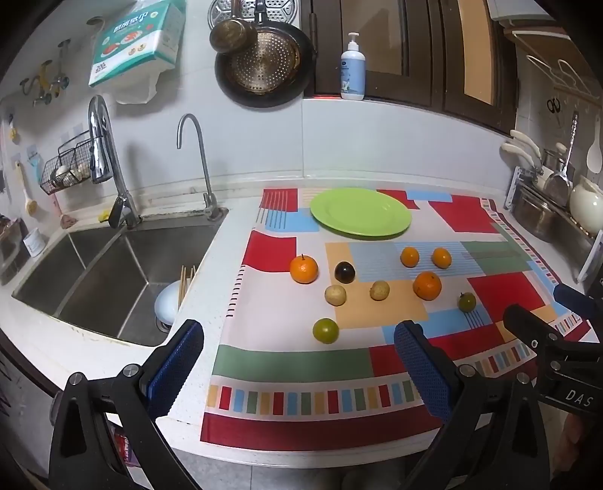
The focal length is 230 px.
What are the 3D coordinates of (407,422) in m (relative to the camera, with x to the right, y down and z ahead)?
(0.106, 0.162, 0.164)

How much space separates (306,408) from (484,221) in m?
0.626

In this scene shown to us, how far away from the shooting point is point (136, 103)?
0.384 meters

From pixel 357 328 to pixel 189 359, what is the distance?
216 millimetres

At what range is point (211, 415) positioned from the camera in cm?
17.3

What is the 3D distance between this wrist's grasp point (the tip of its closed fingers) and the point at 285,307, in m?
0.166

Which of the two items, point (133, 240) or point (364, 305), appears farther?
point (133, 240)

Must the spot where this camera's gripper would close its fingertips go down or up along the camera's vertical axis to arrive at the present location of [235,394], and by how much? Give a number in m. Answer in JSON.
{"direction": "down", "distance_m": 0.104}

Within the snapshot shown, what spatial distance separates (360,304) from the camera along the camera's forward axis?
0.962 ft

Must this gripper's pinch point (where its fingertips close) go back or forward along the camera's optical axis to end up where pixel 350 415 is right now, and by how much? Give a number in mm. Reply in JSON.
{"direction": "forward", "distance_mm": 48}

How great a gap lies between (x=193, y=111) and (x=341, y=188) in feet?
1.398

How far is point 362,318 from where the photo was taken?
0.274m

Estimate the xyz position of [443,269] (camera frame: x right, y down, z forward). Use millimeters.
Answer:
(245, 22, 339)

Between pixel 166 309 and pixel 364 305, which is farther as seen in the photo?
pixel 166 309

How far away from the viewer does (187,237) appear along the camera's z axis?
1.720 ft

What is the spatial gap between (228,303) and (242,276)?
4.4 cm

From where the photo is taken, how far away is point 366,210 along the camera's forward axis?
0.491 m

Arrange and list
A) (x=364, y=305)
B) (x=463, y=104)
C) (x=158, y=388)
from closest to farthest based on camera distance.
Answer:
(x=158, y=388) → (x=364, y=305) → (x=463, y=104)

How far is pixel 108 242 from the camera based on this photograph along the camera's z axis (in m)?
0.479

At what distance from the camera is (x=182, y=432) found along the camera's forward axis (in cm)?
15.7

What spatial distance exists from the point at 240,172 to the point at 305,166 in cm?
16.9

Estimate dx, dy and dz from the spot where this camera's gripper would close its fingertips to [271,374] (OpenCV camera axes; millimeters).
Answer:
(-28, 89, 87)

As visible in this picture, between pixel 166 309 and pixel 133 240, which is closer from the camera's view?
pixel 166 309

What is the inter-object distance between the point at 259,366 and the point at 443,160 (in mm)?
659

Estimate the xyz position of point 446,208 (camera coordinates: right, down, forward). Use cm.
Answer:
(39.4, -12.8, 52.0)

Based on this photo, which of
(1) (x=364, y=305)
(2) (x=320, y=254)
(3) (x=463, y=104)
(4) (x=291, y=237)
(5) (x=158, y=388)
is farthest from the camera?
(3) (x=463, y=104)

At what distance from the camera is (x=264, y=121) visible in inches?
18.86
